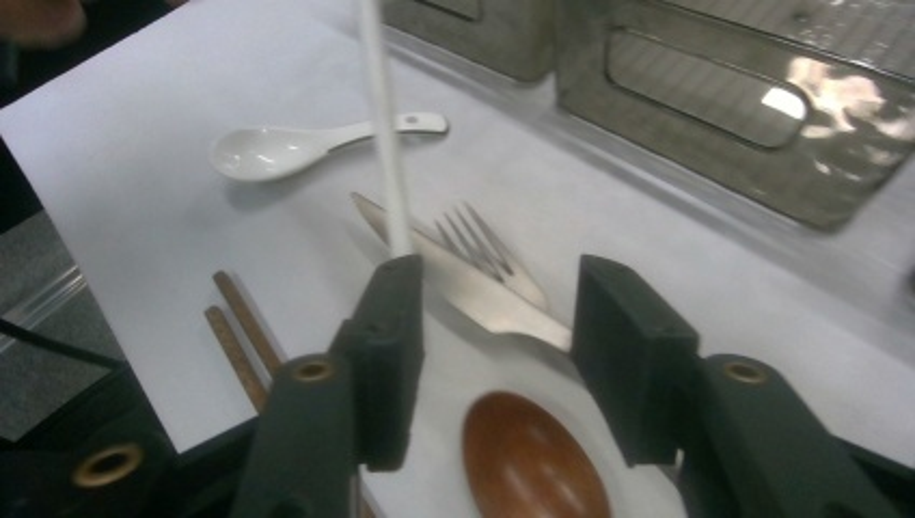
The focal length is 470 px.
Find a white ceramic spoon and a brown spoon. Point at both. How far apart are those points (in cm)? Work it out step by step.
White ceramic spoon: at (257, 154), depth ~ 26.8 cm
Brown spoon: at (531, 473), depth ~ 15.8 cm
Gap across the image ~ 19.2 cm
Depth gap = 26.8 - 15.8 = 11.0 cm
Straight-line distance = sqrt(gap across the image**2 + depth gap**2) = sqrt(19.2**2 + 11.0**2) = 22.1 cm
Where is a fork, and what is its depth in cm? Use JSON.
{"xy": [471, 240], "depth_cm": 22.9}
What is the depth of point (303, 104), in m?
0.304
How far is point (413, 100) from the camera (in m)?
0.288
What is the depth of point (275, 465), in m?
0.052
